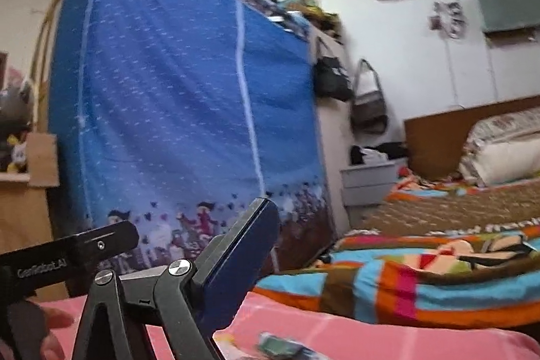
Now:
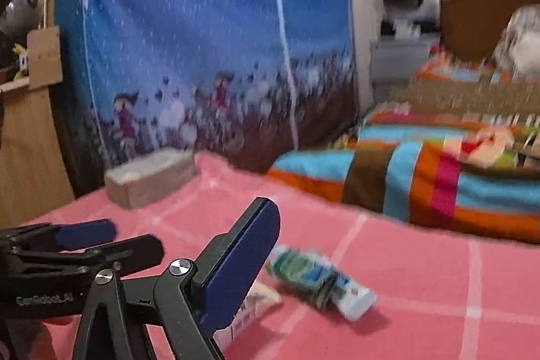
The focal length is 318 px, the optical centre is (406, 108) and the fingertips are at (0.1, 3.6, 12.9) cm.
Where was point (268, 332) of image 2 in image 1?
out of view
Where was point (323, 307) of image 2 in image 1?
out of view
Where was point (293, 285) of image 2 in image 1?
[276, 357]
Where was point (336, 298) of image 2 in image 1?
out of view
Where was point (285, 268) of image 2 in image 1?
[270, 348]
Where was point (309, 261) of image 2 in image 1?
[286, 342]
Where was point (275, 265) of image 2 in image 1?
[263, 346]
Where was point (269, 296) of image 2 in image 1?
out of view
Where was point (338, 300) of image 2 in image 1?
out of view
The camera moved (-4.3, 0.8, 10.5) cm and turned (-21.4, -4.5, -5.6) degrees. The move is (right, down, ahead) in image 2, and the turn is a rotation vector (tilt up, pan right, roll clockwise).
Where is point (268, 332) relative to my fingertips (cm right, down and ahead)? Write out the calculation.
Match in image 1: out of view, so can't triangulate
Depth ~ 13.8 cm
Right of the camera ~ -8.1 cm
Down from the camera ~ 13.1 cm
Offset = (right, down, depth) - fingertips = (-8.1, 13.1, 13.8) - (0.1, 3.6, 12.9) = (-8.2, 9.5, 0.9) cm
Would the fingertips close on that exact spot? no
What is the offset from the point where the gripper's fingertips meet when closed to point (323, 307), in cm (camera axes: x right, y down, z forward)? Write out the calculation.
Match in image 1: out of view, so can't triangulate
Depth ~ 16.1 cm
Right of the camera ~ -5.1 cm
Down from the camera ~ 12.1 cm
Offset = (right, down, depth) - fingertips = (-5.1, 12.1, 16.1) - (0.1, 3.6, 12.9) = (-5.2, 8.5, 3.2) cm
Would the fingertips close on that exact spot? no
